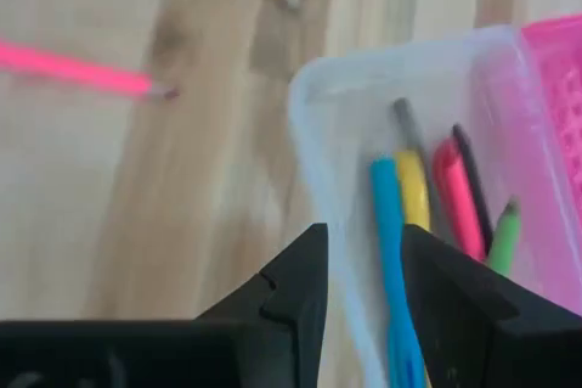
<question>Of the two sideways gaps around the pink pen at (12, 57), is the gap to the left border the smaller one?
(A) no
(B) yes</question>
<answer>B</answer>
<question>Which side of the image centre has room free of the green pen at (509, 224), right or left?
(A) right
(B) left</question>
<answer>B</answer>
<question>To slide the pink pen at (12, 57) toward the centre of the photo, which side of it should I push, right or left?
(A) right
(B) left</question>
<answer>B</answer>
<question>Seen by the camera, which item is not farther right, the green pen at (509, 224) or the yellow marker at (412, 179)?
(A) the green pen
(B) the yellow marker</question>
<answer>B</answer>
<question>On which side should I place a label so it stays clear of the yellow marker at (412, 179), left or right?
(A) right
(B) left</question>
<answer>B</answer>
